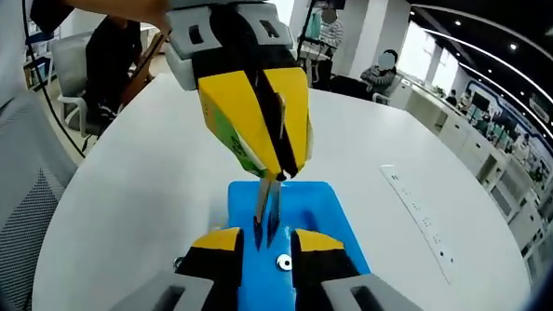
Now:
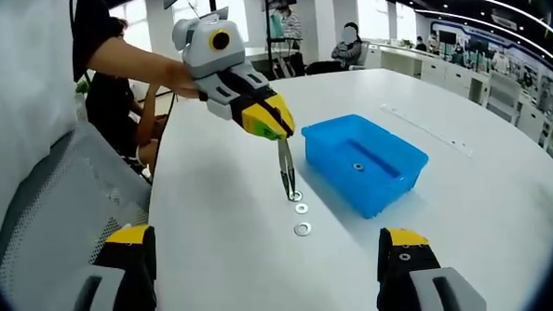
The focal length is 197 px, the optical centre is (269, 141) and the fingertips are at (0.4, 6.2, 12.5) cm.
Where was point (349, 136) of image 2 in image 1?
[309, 207]
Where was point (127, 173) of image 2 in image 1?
[56, 152]
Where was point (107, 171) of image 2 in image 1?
[37, 148]
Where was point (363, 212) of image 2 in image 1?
out of view
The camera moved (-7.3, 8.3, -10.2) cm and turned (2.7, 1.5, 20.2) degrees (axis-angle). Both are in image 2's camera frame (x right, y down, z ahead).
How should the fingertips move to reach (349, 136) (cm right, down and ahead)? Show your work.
In image 1: (309, 207)
Lens distortion: small
With the camera's turn undone = (309, 207) rotated by (-2.7, -1.5, -20.2) degrees = (326, 200)
Shift in y = 200 - 136 = 64 px
Pixels from centre = 200 - 141 = 59 px
Depth = (focal length · move down - pixels from centre · move ahead) / shift = (197 · 8.3 - 59 · (-10.2)) / 64 = (1635.1 - (-601.8)) / 64 = 2236.9 / 64 = 35.0 cm
Right of the camera ≈ 15.2 cm
Down from the camera ≈ -1.0 cm
From the fingertips = (right, down, depth) - fingertips = (15.2, -1.0, 35.0) - (0.4, 6.2, 12.5) = (14.8, -7.2, 22.5) cm
Would the fingertips close on that exact spot? no
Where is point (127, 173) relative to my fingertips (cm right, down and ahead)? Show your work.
In image 1: (56, 152)
Lens distortion: too large to triangulate
Depth by eye ≈ 25.1 cm
Right of the camera ≈ -22.6 cm
Down from the camera ≈ 5.1 cm
From the fingertips = (right, down, depth) - fingertips = (-22.6, 5.1, 25.1) - (0.4, 6.2, 12.5) = (-23.0, -1.1, 12.6) cm
Would the fingertips close on that exact spot? no
